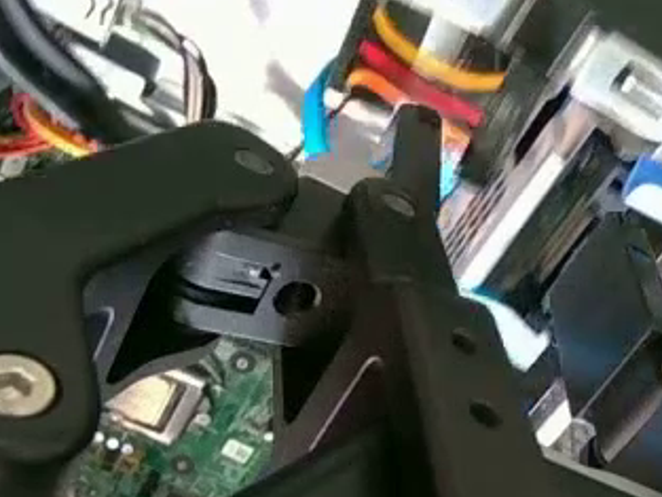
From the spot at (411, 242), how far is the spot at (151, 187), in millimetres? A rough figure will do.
Just about 33mm.

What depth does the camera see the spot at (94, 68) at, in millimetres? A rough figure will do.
Depth: 334mm.

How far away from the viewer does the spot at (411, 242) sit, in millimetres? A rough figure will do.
It's roughly 108mm from the lens.

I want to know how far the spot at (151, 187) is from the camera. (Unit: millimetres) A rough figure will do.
The spot at (151, 187) sits about 98mm away.

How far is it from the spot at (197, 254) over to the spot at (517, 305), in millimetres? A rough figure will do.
About 106mm, straight-line.

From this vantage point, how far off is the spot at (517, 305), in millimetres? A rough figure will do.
Approximately 192mm.

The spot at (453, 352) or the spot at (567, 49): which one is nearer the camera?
The closer one is the spot at (453, 352).

